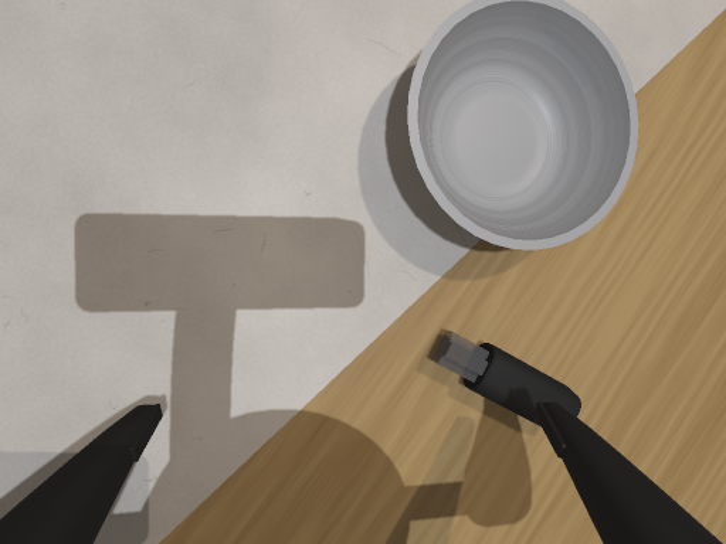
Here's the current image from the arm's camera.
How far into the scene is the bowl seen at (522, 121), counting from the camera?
14.8cm.

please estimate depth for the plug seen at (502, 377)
13.8cm.

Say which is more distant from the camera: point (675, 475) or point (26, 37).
Point (675, 475).

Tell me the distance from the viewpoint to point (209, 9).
12.9cm.

